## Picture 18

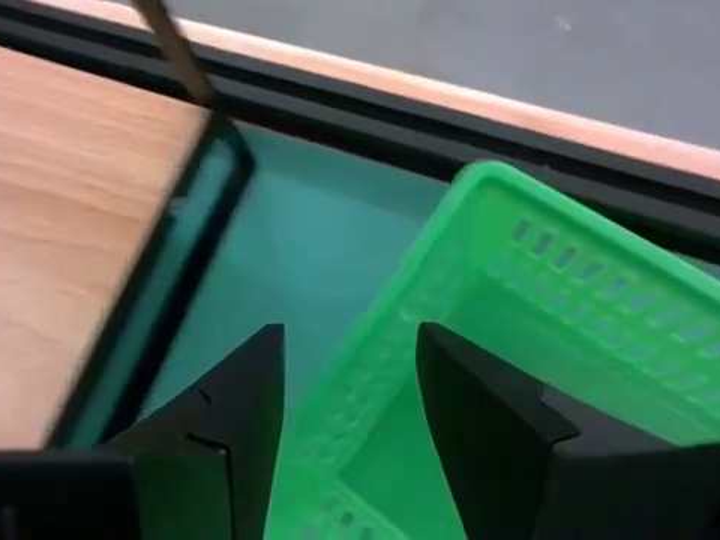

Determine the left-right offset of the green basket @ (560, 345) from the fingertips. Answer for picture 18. 2.7 in to the right.
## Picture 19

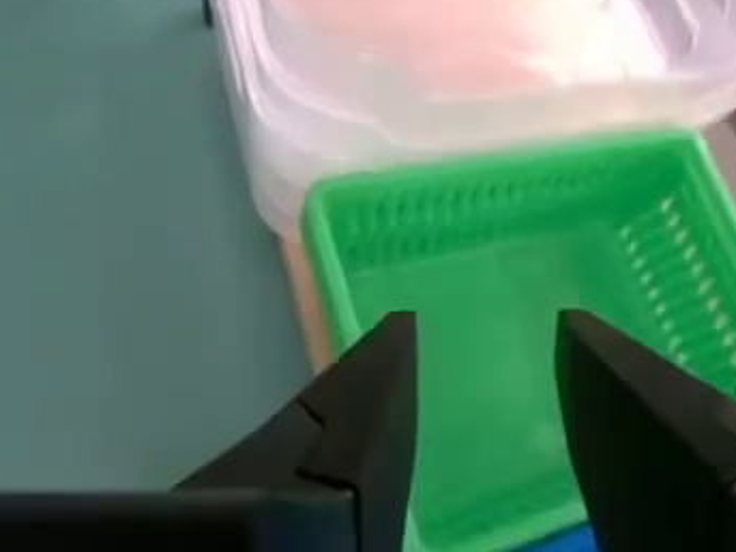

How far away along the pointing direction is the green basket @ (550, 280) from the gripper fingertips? About 6.9 in.
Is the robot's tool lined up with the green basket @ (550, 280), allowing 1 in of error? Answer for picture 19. No.
